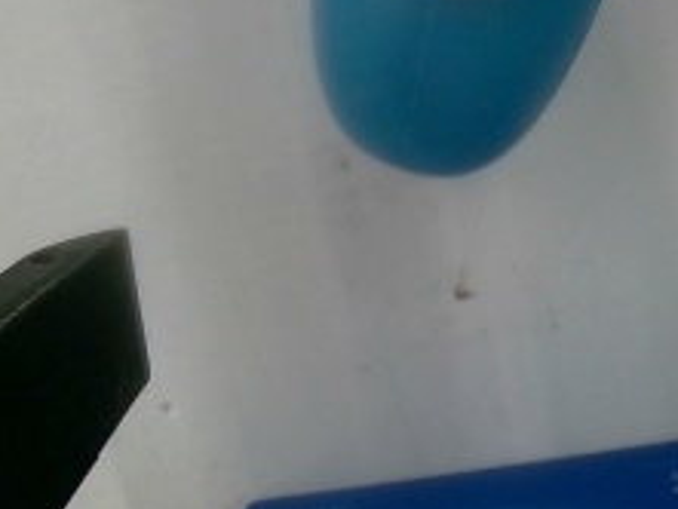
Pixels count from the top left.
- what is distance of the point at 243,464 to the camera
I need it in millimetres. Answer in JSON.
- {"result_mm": 331}
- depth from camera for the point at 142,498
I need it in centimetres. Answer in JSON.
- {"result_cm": 34.9}
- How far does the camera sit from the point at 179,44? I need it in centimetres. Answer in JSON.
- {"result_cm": 28.8}
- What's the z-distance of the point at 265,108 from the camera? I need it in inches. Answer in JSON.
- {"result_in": 11.3}
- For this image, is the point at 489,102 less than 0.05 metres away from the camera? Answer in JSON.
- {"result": false}
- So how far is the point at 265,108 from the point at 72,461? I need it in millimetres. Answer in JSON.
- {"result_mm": 222}
